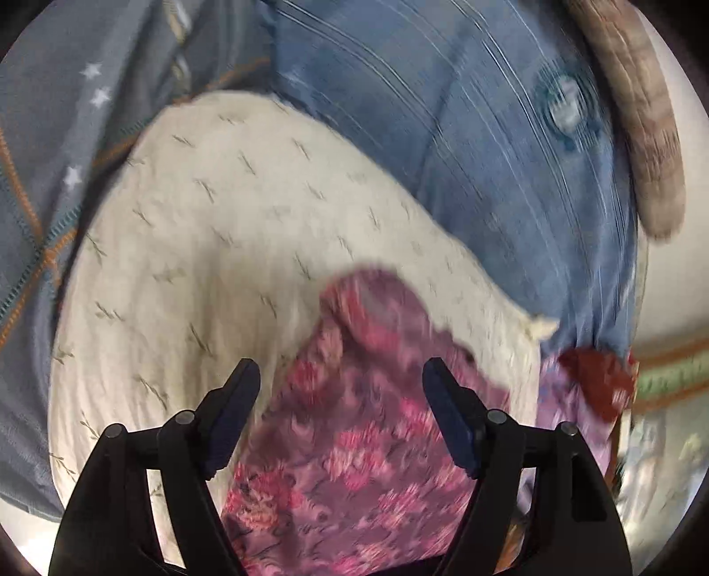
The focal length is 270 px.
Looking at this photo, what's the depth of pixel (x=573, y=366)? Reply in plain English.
The camera is 622mm from pixel (x=573, y=366).
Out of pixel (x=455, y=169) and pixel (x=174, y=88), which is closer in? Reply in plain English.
Pixel (x=174, y=88) sits closer.
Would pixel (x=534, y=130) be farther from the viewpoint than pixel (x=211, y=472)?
yes
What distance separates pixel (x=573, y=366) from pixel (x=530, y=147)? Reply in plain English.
My estimate is 728mm.
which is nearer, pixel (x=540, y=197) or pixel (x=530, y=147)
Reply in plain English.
That would be pixel (x=530, y=147).
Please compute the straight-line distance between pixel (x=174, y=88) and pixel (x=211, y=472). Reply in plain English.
Roughly 287mm in a straight line.
